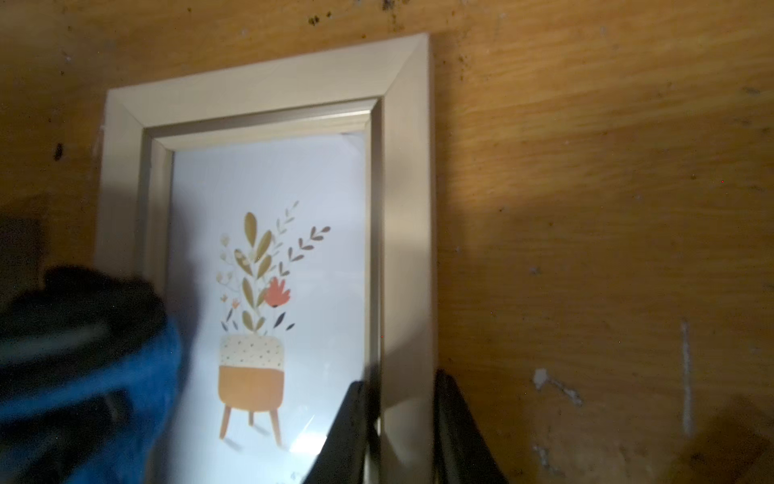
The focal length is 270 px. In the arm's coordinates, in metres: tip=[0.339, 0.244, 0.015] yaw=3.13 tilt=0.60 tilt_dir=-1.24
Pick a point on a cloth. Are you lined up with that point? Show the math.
Cloth: pixel (105, 377)
Where the gripper would land if lowered straight down: (387, 395)
Gap right in the picture ≈ -0.082 m
Gap up in the picture ≈ 0.009 m
Picture right, in the arm's axes = (cos(yaw), sin(yaw)) = (cos(3.13), sin(3.13)) = (-1.000, 0.012)
Picture up, in the arm's axes = (-sin(yaw), cos(yaw)) = (-0.012, -1.000)
Move = gap right * picture right + gap up * picture up = -0.082 * (-1.000, 0.012) + 0.009 * (-0.012, -1.000) = (0.082, -0.010) m
Goal = tip + move = (0.339, 0.244) + (0.082, -0.010) = (0.421, 0.234) m
Distance to move = sqrt(0.082^2 + (-0.010)^2) = 0.083 m
Lined up (within 0.02 m)? 0.083 >= 0.02, so no
